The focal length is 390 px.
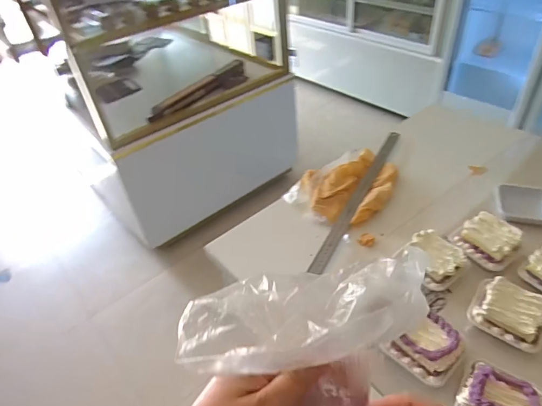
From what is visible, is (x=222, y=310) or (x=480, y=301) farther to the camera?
(x=480, y=301)

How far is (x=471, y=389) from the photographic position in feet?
1.535

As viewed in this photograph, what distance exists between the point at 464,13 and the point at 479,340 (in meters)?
2.206

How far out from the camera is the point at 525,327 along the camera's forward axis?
52.8 cm

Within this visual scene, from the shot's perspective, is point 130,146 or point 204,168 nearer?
point 130,146

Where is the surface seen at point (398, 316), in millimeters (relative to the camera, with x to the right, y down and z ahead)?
(72, 64, 216)

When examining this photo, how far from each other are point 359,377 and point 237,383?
8.4cm

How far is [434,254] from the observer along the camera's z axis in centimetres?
64.4

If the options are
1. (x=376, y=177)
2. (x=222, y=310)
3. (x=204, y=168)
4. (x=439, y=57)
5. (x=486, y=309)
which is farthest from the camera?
(x=439, y=57)

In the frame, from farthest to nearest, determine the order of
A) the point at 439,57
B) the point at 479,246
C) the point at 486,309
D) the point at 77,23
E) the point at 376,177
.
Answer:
1. the point at 439,57
2. the point at 77,23
3. the point at 376,177
4. the point at 479,246
5. the point at 486,309

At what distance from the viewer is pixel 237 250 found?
0.785 metres

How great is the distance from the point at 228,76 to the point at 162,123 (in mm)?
449

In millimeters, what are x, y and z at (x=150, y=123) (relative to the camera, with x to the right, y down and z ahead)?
(-542, -359, 1744)

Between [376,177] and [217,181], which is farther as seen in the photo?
[217,181]

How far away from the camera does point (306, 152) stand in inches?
101.48

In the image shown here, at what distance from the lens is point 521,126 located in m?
2.202

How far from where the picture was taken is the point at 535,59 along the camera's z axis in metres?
1.960

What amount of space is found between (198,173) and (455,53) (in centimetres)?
174.5

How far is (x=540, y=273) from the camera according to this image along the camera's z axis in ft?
1.985

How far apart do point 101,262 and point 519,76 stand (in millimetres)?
2462

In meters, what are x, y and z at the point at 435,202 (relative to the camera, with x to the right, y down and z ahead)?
(0.340, -0.002, 0.788)

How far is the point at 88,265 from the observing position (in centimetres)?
203.8

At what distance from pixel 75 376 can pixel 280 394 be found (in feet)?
6.038
